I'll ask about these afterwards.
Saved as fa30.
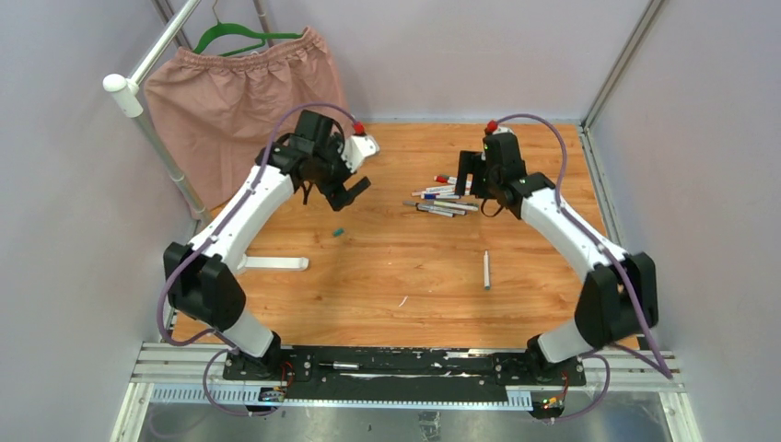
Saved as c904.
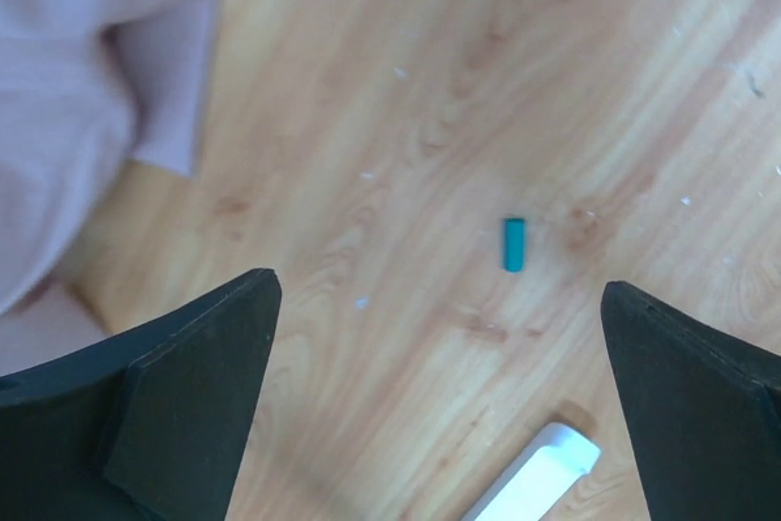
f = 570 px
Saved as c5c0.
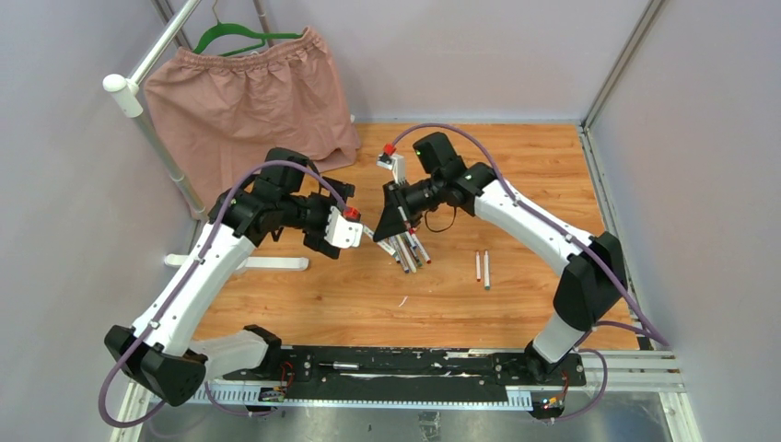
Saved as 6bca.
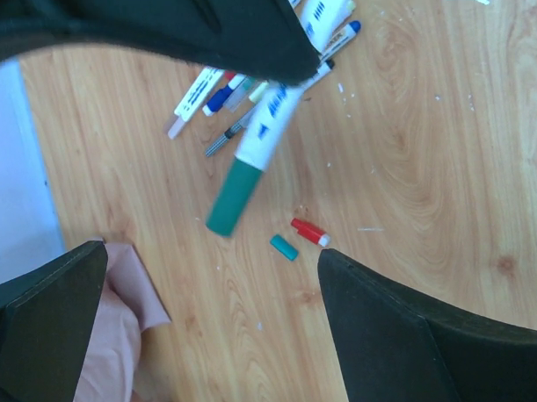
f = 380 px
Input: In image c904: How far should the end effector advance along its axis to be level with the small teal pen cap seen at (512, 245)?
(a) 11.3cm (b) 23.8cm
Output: a
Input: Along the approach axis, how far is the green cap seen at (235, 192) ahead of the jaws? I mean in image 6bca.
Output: 1.6cm
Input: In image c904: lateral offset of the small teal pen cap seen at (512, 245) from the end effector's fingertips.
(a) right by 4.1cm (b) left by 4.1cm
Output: a
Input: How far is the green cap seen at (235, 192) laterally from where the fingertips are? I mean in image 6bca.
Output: Right by 0.9cm
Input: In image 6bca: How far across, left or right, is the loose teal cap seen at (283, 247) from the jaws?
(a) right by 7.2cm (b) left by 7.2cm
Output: a
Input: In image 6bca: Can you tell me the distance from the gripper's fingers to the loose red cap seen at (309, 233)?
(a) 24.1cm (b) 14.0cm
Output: a
